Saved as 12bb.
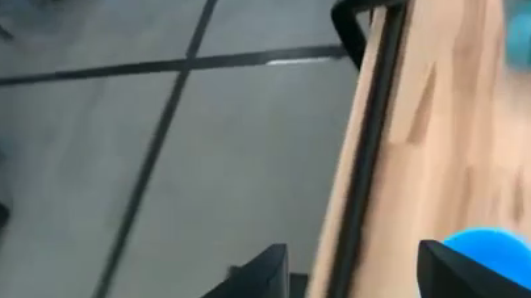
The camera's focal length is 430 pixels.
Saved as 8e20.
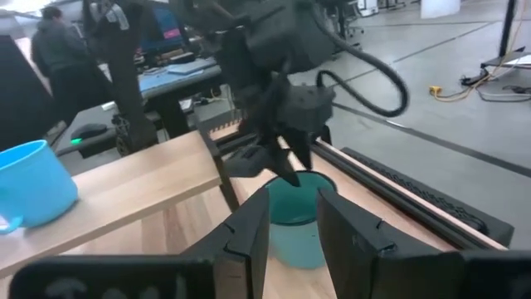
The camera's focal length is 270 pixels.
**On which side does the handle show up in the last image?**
left

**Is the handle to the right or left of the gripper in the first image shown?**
right

